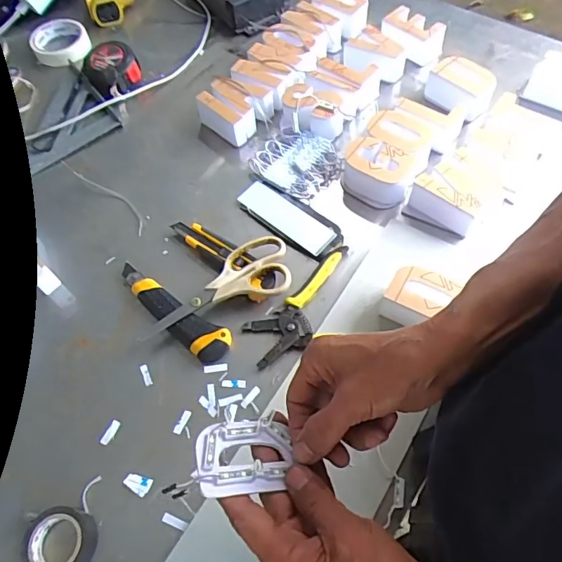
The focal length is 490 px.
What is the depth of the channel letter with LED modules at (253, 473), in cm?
34.5
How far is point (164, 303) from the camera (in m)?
0.545
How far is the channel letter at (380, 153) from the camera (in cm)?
63.3
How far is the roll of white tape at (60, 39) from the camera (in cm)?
79.2
